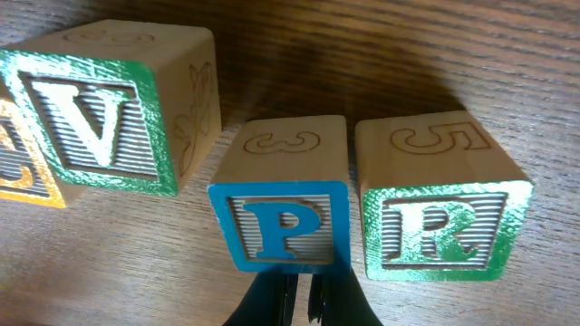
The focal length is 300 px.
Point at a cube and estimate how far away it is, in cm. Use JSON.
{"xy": [446, 186], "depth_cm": 5.5}
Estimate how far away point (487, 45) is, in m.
0.068
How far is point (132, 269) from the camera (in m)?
0.141
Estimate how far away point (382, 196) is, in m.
0.057
